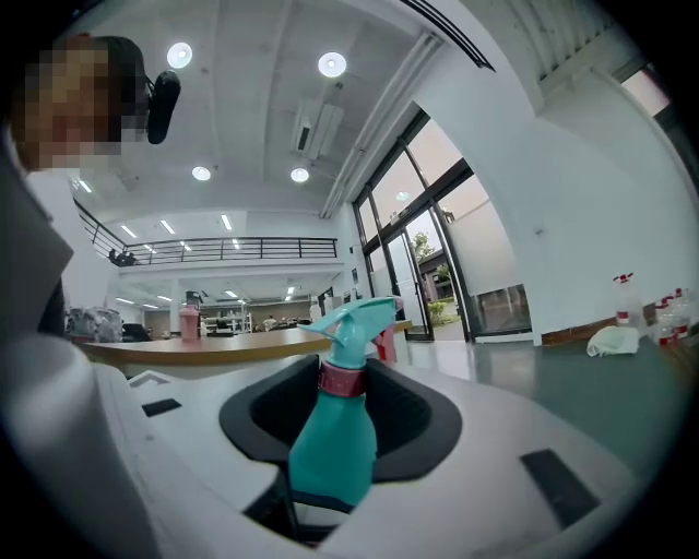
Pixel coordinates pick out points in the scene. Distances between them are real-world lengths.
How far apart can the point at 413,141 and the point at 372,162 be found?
43.90 inches

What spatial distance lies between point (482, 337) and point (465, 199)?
81.60 inches

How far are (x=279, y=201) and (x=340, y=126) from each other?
9.453ft

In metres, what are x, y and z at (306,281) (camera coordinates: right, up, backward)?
(-1.322, -0.153, -5.519)

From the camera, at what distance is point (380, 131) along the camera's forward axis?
293.2 centimetres

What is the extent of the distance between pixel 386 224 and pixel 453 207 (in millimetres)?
1767

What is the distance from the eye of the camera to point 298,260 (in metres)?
4.896

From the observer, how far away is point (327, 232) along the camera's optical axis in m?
5.667

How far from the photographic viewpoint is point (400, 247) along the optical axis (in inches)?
134.65

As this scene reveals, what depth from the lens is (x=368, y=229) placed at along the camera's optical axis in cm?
455.3

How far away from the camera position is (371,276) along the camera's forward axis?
4.525 metres

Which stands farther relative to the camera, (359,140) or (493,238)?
(359,140)

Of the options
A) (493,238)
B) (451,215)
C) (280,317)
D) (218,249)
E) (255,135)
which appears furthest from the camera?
(280,317)

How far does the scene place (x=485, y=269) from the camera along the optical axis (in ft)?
6.278

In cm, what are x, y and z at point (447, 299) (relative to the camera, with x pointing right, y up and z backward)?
(198.9, -45.0, -289.9)

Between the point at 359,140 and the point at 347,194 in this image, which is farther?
the point at 347,194

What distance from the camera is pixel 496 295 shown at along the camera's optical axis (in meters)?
1.800
